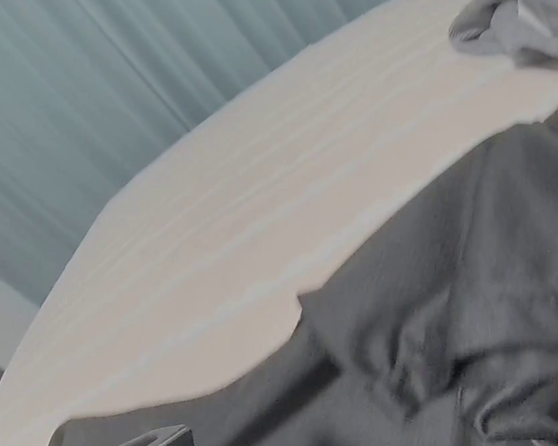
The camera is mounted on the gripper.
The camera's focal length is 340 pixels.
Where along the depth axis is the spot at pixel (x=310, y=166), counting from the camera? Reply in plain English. I'd say 12.1 inches.
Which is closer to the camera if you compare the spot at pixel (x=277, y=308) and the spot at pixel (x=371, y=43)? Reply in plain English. Going with the spot at pixel (x=277, y=308).
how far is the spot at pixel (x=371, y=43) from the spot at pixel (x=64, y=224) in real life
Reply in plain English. Roughly 72.6 inches.
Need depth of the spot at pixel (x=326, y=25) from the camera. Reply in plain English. The spot at pixel (x=326, y=25) sits about 49.7 inches away.
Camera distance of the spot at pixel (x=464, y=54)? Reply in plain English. That's 11.5 inches.
